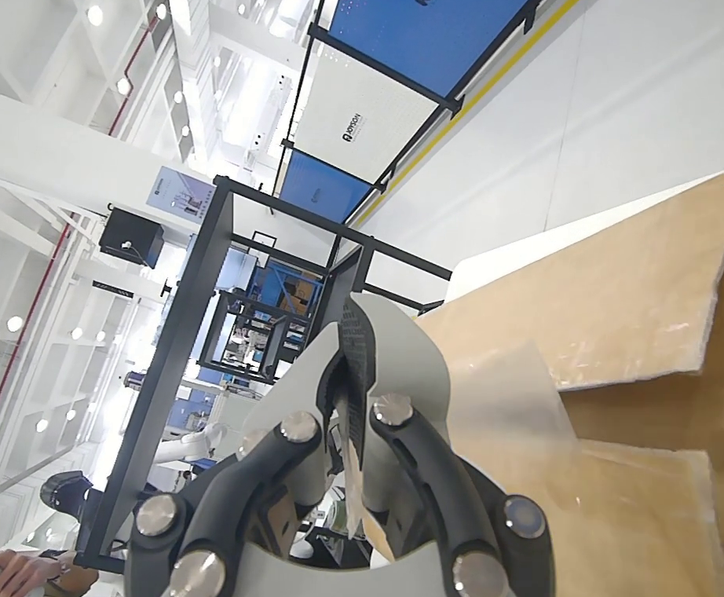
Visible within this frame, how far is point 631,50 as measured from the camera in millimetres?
1200

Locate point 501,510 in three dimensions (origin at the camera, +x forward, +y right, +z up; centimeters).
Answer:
(6.9, 2.6, -4.0)

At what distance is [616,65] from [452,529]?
1.676 meters

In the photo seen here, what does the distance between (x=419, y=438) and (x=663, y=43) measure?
5.164 feet

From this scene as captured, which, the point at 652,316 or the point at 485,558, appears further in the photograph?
the point at 652,316

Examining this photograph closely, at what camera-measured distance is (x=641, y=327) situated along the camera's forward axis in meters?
0.172

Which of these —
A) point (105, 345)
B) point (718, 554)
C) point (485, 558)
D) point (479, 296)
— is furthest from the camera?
point (105, 345)

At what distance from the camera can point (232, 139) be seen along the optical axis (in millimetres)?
4990

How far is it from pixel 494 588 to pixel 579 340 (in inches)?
7.05

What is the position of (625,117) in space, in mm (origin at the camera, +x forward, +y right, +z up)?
(1141, 813, 555)

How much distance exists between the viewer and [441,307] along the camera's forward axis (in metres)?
0.376

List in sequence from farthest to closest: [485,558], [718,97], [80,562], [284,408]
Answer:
[718,97]
[80,562]
[284,408]
[485,558]

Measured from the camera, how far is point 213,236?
31.46 inches

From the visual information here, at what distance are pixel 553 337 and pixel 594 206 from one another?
1146 millimetres

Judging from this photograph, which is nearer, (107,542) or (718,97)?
(107,542)

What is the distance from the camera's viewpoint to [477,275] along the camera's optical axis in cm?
65.0

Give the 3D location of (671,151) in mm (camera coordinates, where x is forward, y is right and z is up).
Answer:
(965, 815, 382)

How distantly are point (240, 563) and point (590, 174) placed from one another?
1.433 m

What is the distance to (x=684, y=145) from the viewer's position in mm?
936

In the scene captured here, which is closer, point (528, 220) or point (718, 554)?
point (718, 554)

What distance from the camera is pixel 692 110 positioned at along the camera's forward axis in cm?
93.7

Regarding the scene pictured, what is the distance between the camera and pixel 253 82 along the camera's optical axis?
15.871 feet
